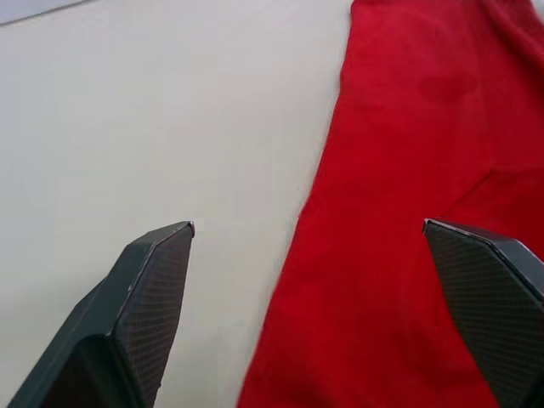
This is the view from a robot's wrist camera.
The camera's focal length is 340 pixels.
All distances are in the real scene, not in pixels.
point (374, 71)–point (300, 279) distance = 0.196m
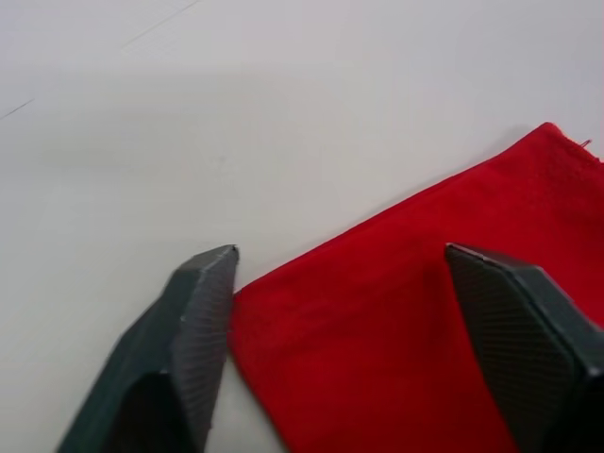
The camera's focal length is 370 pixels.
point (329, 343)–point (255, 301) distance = 0.022m
